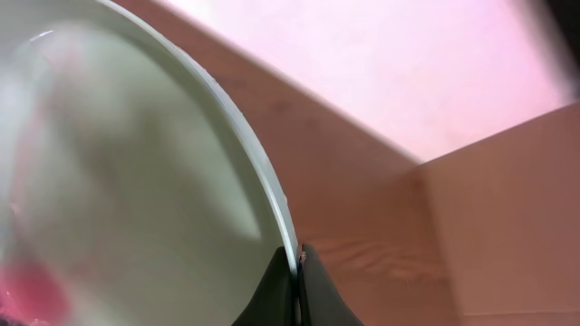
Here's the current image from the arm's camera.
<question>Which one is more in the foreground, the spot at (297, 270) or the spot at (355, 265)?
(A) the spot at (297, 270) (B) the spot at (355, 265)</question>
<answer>A</answer>
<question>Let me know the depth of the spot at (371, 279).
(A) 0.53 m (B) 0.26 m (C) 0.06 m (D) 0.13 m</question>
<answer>A</answer>
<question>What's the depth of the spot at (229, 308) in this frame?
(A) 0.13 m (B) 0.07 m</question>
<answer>A</answer>
